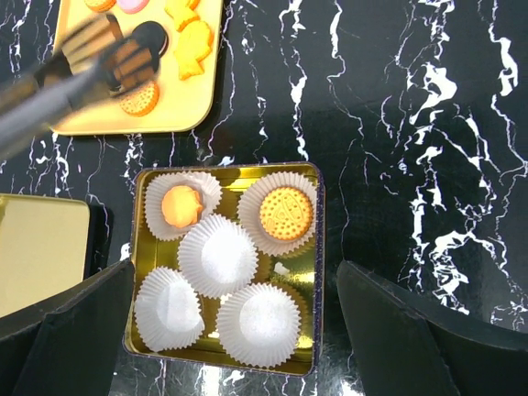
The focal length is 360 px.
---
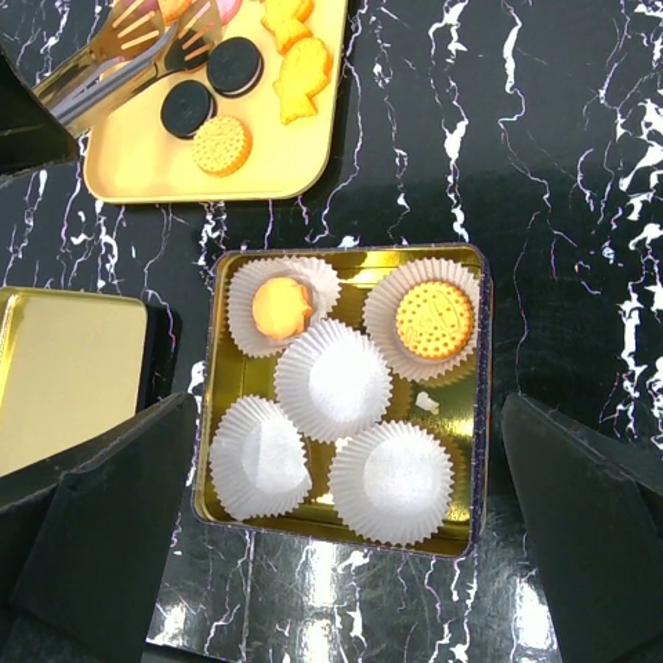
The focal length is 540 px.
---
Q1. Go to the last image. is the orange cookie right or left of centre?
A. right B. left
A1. A. right

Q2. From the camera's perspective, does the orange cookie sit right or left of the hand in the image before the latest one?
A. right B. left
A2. B. left

